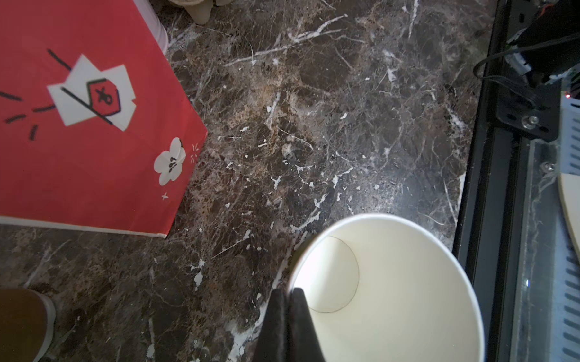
At what distance from the camera does pixel x=488, y=293 appear? Reply in plain English. Answer: Roughly 20.9 centimetres.
distance pixel x=508, y=345 and pixel x=498, y=353
Reply in plain English. Answer: The distance is about 1.1 centimetres.
What distance is pixel x=498, y=353 from the camera at? Reply in plain English. Answer: Depth: 19.6 centimetres.
How far does pixel x=191, y=15 lie from the point of view of this shot? Reply in plain English. Answer: Somewhere near 25.5 centimetres.
Is distance camera to pixel x=422, y=158 smaller than 10 centimetres? Yes or no? Answer: No
Depth reading at pixel x=508, y=345? Reply in plain English. Answer: 19.8 centimetres.
Pixel x=451, y=83 is less than 20 centimetres from camera, true? Yes or no? Answer: No
how far away is pixel x=501, y=198 from the camera in this shot
Reply in plain English. Answer: 23.3 centimetres.
